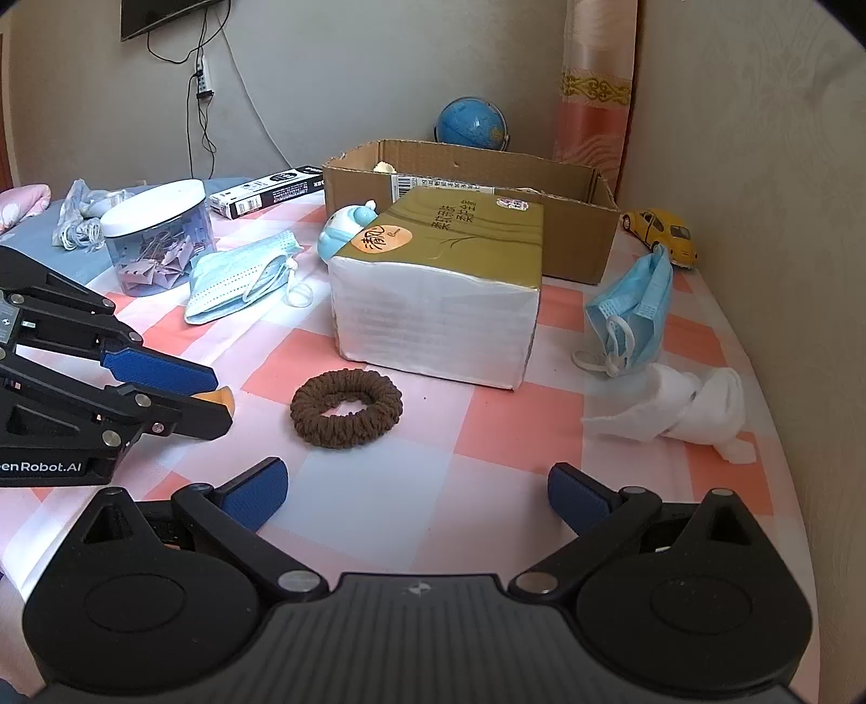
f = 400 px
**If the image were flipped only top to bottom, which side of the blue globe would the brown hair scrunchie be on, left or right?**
left

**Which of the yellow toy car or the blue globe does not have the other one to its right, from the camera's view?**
the yellow toy car

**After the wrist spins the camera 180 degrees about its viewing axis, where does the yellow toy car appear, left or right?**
left

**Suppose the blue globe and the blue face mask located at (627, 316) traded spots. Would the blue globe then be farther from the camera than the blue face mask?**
no

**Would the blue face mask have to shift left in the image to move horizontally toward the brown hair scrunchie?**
yes

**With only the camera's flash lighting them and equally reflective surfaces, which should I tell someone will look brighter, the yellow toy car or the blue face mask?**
the blue face mask

